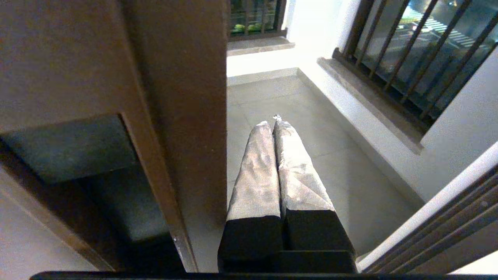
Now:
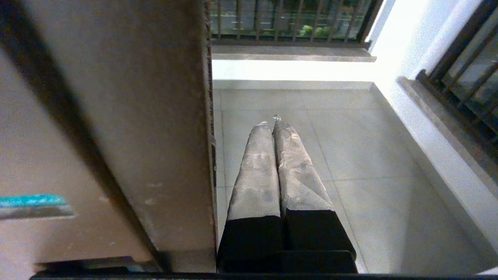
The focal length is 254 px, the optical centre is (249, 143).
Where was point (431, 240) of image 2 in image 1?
[371, 202]
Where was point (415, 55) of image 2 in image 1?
[328, 35]
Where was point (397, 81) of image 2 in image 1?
[317, 62]
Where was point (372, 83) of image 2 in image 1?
[297, 68]
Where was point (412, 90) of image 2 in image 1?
[331, 68]
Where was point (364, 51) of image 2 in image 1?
[283, 38]
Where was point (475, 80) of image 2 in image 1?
[379, 50]
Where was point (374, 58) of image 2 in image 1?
[292, 44]
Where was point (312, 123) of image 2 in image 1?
[246, 117]
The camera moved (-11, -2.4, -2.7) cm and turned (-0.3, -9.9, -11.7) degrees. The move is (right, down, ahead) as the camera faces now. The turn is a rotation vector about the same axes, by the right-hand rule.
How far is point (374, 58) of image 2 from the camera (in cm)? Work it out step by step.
Match in image 1: (292, 44)
Lens distortion: small
With the camera's turn undone = (292, 44) rotated by (0.3, 9.9, 11.7) degrees = (360, 53)
Shift in x = 360 - 374 = -14 px
Pixels from centre = 360 - 249 = 111 px
Depth = (focal length * move right - pixels from centre * move ahead) / shift = (254 * (-11) - 111 * (-2.7)) / (-14) = (-2794 - (-299.7)) / (-14) = -2494.3 / (-14) = 178.2 cm
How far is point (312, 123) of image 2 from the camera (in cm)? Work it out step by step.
Match in image 1: (246, 117)
Lens distortion: small
With the camera's turn undone = (246, 117) rotated by (0.3, 9.9, 11.7) degrees = (296, 120)
Shift in x = 296 - 312 = -16 px
Pixels from centre = 296 - 249 = 47 px
Depth = (focal length * move right - pixels from centre * move ahead) / shift = (254 * (-11) - 47 * (-2.7)) / (-16) = (-2794 - (-126.9)) / (-16) = -2667.1 / (-16) = 166.7 cm
